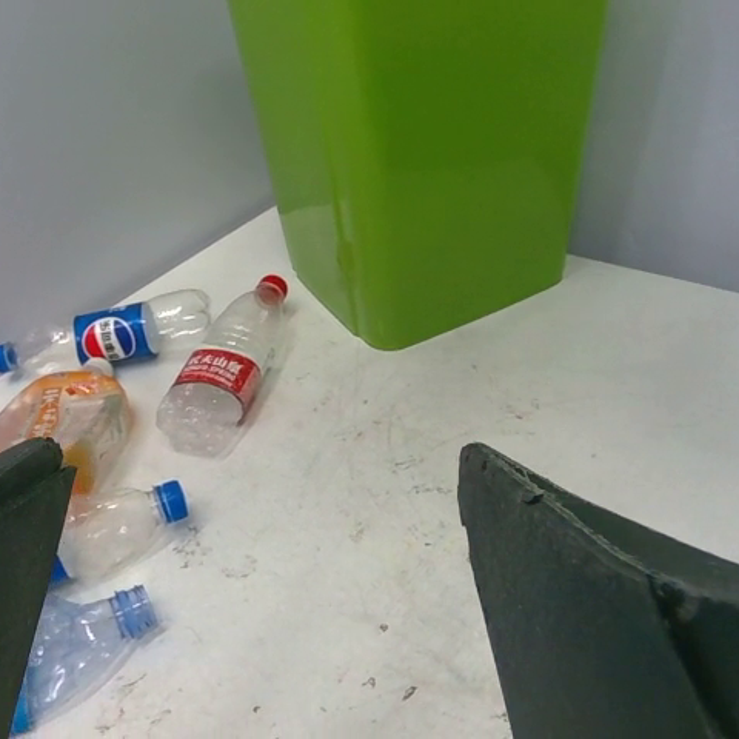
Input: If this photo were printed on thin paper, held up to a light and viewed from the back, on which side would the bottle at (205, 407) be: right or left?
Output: Right.
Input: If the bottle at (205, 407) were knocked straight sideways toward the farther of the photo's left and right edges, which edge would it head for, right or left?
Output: Right.
